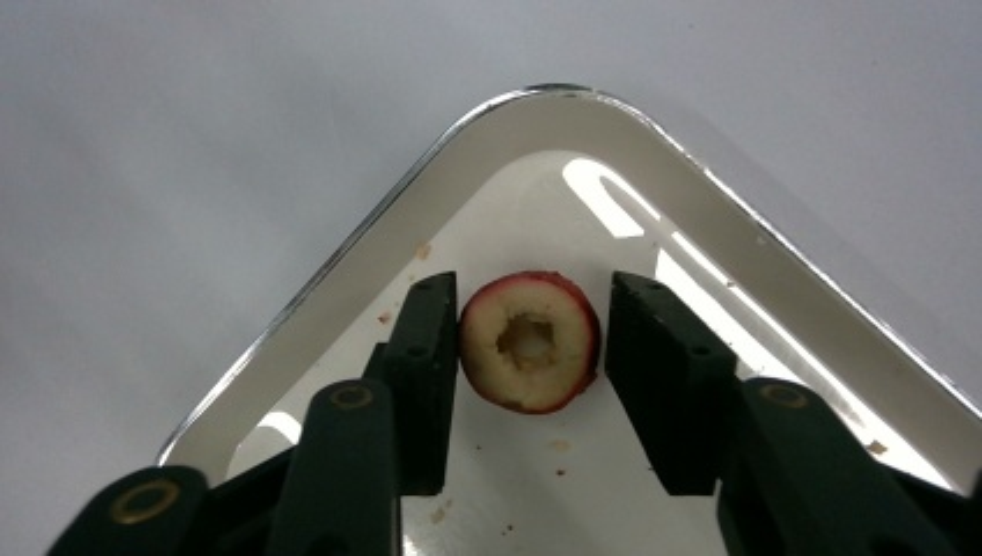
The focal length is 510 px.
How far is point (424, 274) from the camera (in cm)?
12.3
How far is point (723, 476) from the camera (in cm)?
6.7
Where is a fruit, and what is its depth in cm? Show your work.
Position in the image: (529, 325)
Edges: (529, 272), (529, 411)
Size in pixels = 411 - 272 = 139 px
Actual size ~ 2.7 cm
Distance = focal length * actual size / size in pixels = 510 * 2.7 / 139 = 9.9 cm
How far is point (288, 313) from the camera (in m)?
0.111
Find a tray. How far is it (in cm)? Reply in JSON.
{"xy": [557, 186], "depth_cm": 11.8}
